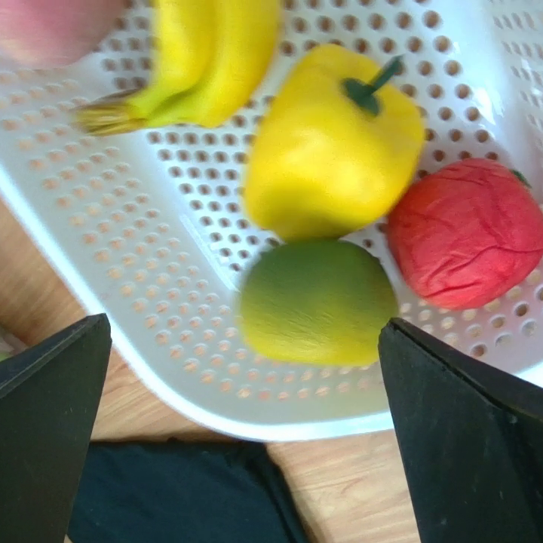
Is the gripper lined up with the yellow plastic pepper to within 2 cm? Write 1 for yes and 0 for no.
0
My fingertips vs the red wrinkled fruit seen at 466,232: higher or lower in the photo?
Lower
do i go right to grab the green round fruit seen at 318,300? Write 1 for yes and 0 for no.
1
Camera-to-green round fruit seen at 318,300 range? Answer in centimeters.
21.3 cm
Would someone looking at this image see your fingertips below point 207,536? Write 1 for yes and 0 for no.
0
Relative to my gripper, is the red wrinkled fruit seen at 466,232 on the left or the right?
Right
